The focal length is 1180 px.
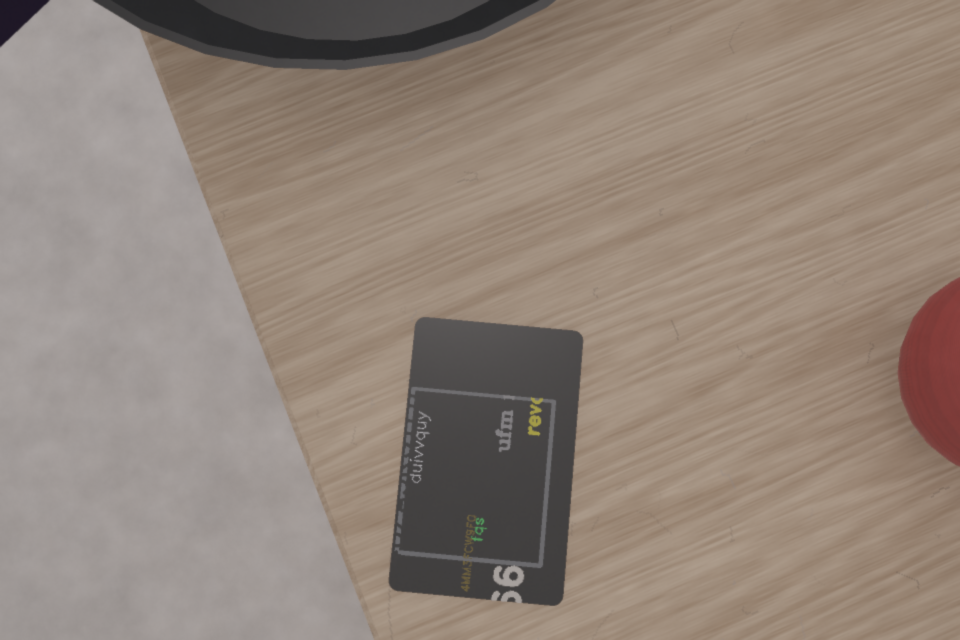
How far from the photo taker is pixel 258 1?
0.393m

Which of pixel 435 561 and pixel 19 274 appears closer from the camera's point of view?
pixel 435 561

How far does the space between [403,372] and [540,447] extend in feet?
0.162

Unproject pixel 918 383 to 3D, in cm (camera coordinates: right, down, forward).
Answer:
(12.6, 1.8, 33.9)

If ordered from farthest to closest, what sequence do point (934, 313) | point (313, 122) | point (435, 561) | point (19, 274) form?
point (19, 274) → point (313, 122) → point (435, 561) → point (934, 313)

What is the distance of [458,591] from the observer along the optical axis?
1.191 ft

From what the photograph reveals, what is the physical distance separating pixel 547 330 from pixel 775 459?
0.269ft

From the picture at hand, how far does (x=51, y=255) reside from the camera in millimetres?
1280

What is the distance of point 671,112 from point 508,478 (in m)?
0.132

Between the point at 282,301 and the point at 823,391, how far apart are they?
175mm

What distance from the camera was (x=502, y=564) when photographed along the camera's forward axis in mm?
364

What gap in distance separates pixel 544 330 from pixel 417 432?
0.052 metres

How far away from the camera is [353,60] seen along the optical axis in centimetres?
34.6

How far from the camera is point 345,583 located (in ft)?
3.999

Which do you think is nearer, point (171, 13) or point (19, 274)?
point (171, 13)

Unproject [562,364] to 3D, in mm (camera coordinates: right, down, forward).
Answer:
(26, 14, 375)

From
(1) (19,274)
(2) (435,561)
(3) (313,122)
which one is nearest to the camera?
(2) (435,561)

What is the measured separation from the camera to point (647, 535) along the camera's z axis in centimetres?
36.7

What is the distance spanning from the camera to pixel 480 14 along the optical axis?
37.5 cm

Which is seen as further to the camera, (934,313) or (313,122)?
(313,122)

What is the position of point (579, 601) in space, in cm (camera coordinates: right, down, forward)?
(3.1, 8.6, 36.3)

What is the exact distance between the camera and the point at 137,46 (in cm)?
132.2

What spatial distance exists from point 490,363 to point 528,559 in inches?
2.44
